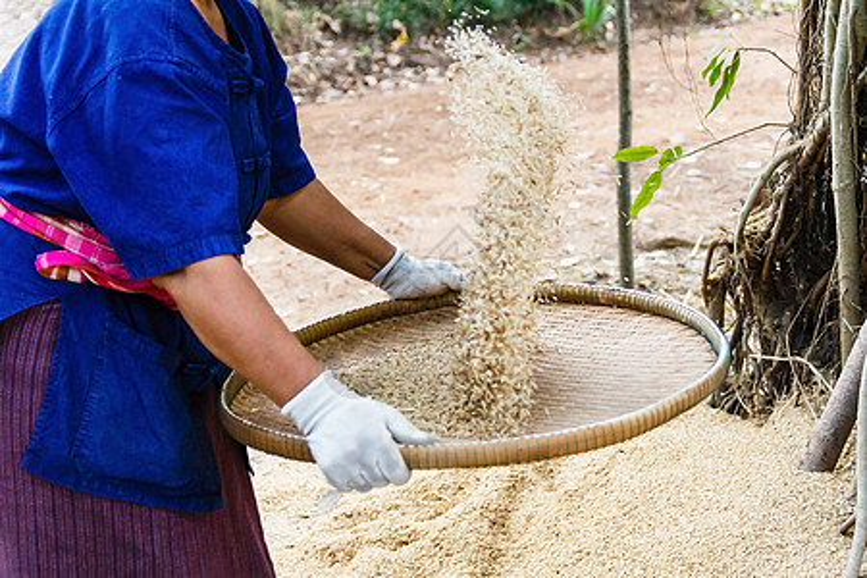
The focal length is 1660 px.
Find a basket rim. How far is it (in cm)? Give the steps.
Position in the image: (513, 442)
Opposite edges: (220, 415), (729, 361)
Size in pixels = √((729 - 220)² + (415 - 361)²) = 512 px
Actual size ≈ 61.7 cm
Depth = focal length × actual size / size in pixels = 1660 × 61.7 / 512 = 200.0 cm
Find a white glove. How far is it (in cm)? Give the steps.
Position in the image: (353, 434)
Opposite edges: (295, 395), (409, 474)
Size in pixels = √((409 - 295)² + (474 - 395)²) = 139 px
Actual size ≈ 16.5 cm
Depth = focal length × actual size / size in pixels = 1660 × 16.5 / 139 = 197.1 cm
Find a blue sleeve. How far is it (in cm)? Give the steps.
Position in the image: (153, 166)
Opposite edges: (110, 74), (195, 261)
Size in pixels = √((195 - 110)² + (261 - 74)²) = 205 px
Actual size ≈ 24.0 cm
Depth = focal length × actual size / size in pixels = 1660 × 24.0 / 205 = 194.3 cm
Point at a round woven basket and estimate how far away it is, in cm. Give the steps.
Position in the image: (573, 372)
Opposite edges: (222, 395), (727, 357)
Size in pixels = √((727 - 222)² + (395 - 357)²) = 506 px
Actual size ≈ 71.7 cm
Depth = focal length × actual size / size in pixels = 1660 × 71.7 / 506 = 235.2 cm
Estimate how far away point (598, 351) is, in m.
2.434
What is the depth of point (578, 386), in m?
2.336
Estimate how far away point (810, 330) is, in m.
2.936
